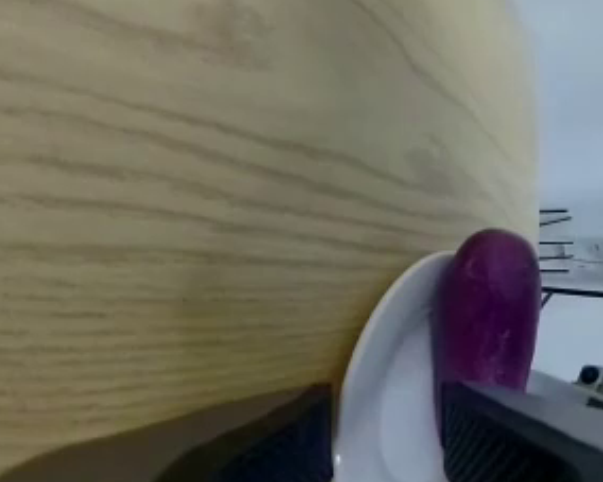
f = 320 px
| proximity winner the spot at pixel x=317, y=406 vs the spot at pixel x=383, y=374 | the spot at pixel x=317, y=406 |
| proximity winner the spot at pixel x=466, y=442 vs the spot at pixel x=281, y=60 | the spot at pixel x=466, y=442 |
| proximity winner the spot at pixel x=209, y=319 vs the spot at pixel x=370, y=132 | the spot at pixel x=209, y=319 |
